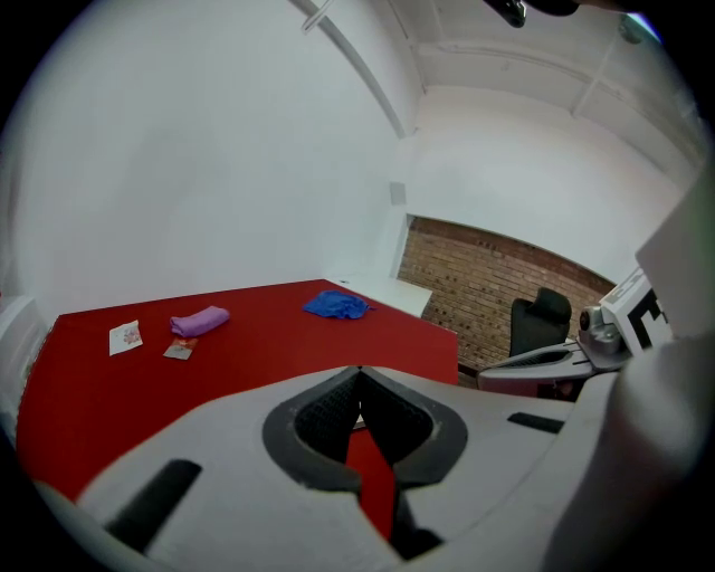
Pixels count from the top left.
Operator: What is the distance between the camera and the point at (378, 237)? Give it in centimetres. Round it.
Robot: 153
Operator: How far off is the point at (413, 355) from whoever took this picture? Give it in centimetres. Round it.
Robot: 47
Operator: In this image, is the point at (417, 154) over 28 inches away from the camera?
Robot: yes
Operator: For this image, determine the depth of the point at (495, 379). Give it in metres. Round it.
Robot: 0.11
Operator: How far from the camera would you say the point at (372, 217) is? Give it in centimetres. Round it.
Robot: 134
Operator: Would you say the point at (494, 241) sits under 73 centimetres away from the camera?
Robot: no
